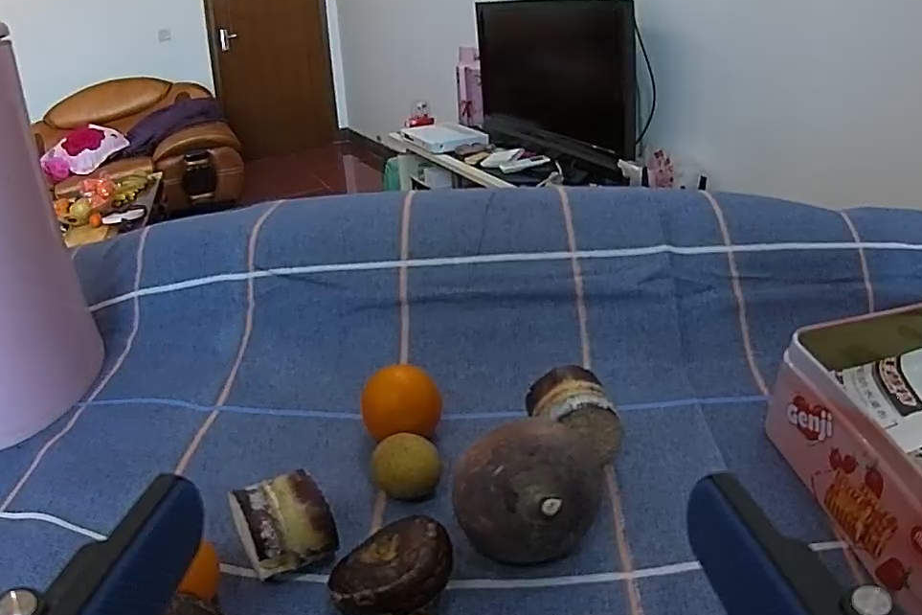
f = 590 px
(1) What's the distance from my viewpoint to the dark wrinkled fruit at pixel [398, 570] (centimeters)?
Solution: Roughly 16.1 cm from the viewpoint.
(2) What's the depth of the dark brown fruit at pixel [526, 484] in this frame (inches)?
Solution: Roughly 6.8 in from the viewpoint.
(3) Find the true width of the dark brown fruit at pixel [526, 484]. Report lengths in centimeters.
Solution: 4.9 cm wide.
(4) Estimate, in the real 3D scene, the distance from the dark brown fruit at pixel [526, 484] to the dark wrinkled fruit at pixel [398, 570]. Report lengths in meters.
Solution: Around 0.047 m.
